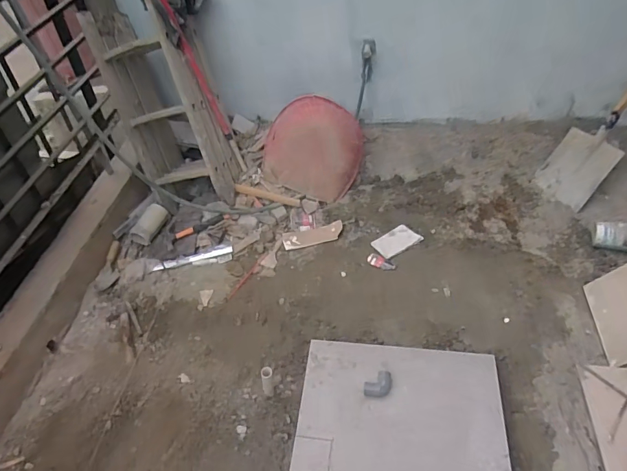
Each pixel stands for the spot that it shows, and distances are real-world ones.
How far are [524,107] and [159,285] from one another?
1620 mm

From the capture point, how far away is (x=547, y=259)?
1565 mm

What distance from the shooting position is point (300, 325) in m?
1.493

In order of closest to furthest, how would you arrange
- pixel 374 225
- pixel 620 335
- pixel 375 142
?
pixel 620 335, pixel 374 225, pixel 375 142

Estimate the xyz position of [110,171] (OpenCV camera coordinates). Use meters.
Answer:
(-0.889, -0.279, 1.875)

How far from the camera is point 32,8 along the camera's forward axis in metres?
1.883

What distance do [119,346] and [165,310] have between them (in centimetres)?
19.3

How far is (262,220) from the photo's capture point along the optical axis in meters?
1.791

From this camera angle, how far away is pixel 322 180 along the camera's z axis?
70.89 inches

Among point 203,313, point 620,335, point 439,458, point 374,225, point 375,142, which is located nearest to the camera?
point 439,458

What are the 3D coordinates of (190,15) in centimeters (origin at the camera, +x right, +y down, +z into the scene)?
(-47.5, -84.4, 164.9)

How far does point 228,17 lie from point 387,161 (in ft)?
2.939

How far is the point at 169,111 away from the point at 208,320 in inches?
36.92

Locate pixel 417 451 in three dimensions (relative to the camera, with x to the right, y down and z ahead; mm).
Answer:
(286, 594, 1178)

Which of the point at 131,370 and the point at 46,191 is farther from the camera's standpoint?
the point at 46,191

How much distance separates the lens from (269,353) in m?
1.443

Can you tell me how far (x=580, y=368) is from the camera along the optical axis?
46.59 inches

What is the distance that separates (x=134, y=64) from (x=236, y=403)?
1.357 metres

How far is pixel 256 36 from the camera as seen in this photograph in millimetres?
1752

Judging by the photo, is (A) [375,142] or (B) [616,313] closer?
(B) [616,313]

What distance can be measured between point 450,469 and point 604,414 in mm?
421

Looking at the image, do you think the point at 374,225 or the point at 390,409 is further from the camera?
the point at 374,225

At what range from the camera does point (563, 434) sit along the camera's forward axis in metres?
1.167
